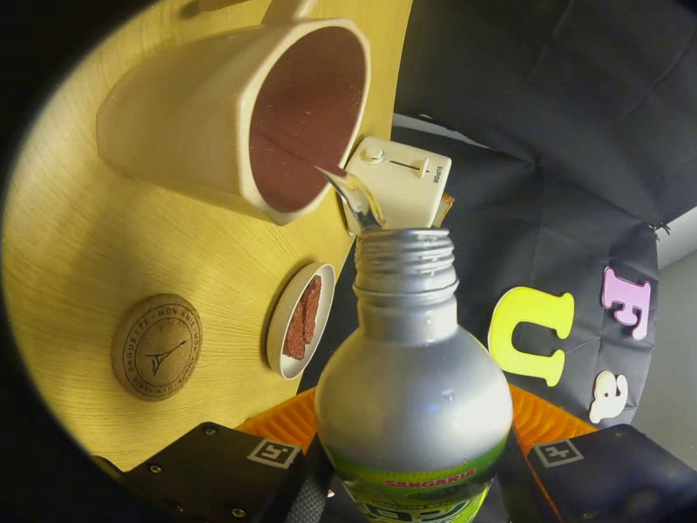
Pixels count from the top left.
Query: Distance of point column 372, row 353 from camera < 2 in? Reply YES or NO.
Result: NO
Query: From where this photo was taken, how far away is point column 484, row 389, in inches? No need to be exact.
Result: 3 in
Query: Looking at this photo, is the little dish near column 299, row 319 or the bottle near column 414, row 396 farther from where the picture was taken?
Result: The little dish
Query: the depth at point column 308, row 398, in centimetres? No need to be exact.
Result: 11 cm
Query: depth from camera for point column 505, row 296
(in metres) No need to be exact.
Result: 0.68 m
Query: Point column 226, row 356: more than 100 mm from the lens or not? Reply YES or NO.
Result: YES
